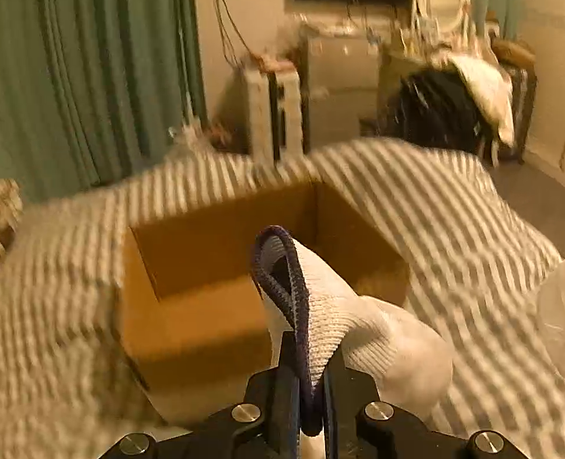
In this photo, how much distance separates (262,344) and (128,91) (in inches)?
84.26

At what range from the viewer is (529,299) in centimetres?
28.3

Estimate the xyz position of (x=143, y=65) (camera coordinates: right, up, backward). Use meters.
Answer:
(-0.831, 0.971, -1.859)

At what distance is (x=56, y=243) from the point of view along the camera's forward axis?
0.396 m

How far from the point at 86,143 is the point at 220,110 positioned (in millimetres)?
885

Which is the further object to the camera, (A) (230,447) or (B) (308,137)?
(B) (308,137)

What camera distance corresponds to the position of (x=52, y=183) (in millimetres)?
1650

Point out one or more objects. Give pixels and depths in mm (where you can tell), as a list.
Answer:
- open cardboard box (204, 296): 403 mm
- white sock (368, 337)

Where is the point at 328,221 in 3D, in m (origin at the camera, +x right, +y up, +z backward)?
(0.050, 0.009, -0.393)

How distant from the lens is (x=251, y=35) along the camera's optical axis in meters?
1.857

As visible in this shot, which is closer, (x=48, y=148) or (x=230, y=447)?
(x=230, y=447)

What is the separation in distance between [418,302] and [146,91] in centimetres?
208.3

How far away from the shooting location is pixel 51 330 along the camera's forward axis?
0.329m

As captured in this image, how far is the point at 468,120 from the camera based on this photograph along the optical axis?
107.8 cm

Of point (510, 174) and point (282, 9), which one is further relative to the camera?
point (510, 174)

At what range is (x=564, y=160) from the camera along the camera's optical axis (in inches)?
72.82

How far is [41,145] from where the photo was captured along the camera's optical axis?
5.145 feet

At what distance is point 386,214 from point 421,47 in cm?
188.4
